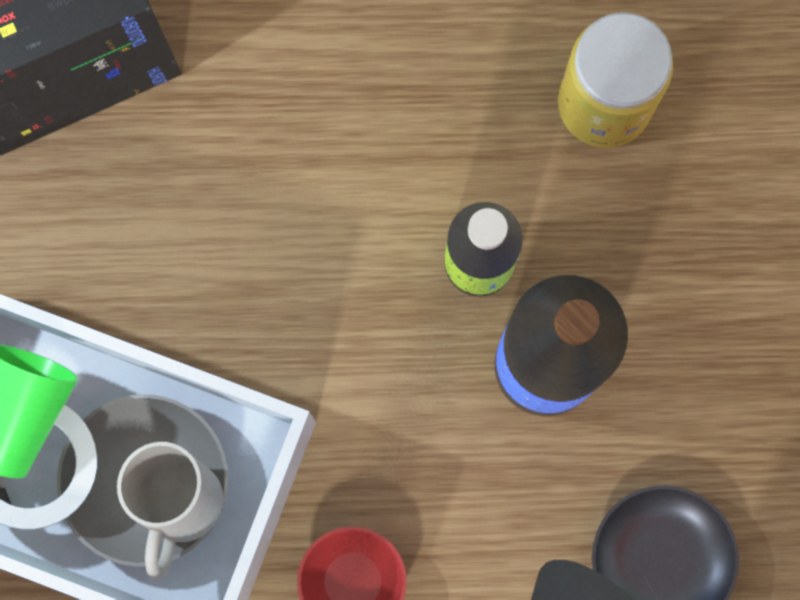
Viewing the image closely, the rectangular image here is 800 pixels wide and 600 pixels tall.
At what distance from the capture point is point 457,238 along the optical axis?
4.954ft

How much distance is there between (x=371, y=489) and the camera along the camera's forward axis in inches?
63.78

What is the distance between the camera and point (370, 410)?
1.629 meters

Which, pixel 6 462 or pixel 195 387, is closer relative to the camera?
pixel 6 462

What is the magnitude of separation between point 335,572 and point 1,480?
0.966 ft

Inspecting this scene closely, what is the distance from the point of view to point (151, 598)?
1.606 meters

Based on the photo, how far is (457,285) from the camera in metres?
1.625

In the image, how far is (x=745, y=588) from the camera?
1608 mm

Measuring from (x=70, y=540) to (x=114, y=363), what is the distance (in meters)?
0.154

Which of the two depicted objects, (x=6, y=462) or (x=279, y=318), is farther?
(x=279, y=318)

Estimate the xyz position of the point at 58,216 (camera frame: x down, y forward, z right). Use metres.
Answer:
(-0.072, 1.652, -0.296)

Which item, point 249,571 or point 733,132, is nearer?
point 249,571

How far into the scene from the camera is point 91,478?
5.106 feet

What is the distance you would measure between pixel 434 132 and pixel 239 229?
18.9 cm

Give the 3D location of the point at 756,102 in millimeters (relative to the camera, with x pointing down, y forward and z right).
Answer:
(-172, 1663, 311)

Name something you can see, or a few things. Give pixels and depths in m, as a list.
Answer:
- bowl [667, 546]: 1.609 m
- bottle [482, 248]: 1.482 m

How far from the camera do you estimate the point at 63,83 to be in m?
1.545

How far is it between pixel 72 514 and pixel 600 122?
54.3 cm
